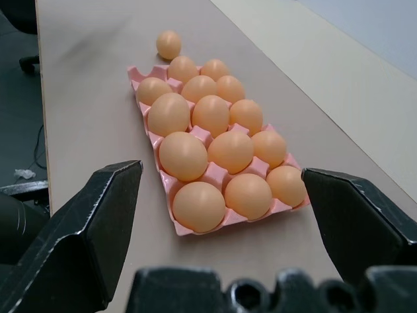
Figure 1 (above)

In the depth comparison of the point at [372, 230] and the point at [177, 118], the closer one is the point at [372, 230].
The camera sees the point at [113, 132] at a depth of 0.277m.
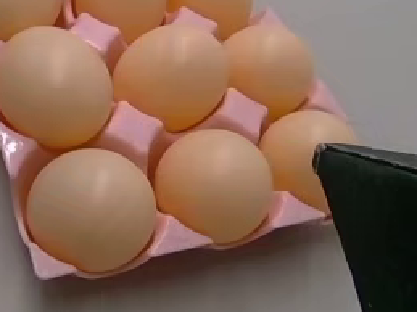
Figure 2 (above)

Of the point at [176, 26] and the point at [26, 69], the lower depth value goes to the point at [26, 69].
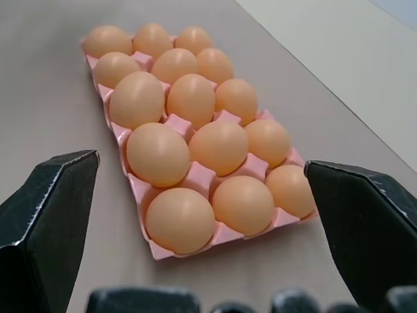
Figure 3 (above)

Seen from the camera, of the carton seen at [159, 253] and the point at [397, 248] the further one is the carton seen at [159, 253].
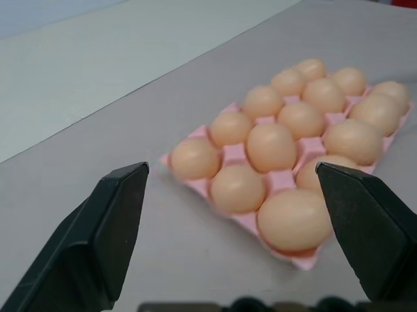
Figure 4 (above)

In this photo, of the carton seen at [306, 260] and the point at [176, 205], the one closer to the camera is the carton seen at [306, 260].
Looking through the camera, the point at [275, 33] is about 0.464m away.
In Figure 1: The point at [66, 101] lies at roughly 0.294m from the camera.
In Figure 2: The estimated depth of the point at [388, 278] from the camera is 0.090m.
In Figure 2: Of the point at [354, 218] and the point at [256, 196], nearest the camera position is the point at [354, 218].
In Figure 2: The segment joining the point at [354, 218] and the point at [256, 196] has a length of 0.120m.
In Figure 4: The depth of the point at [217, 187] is 0.172m.
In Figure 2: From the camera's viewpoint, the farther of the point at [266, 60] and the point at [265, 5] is the point at [265, 5].
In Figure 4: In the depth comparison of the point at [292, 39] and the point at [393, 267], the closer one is the point at [393, 267].
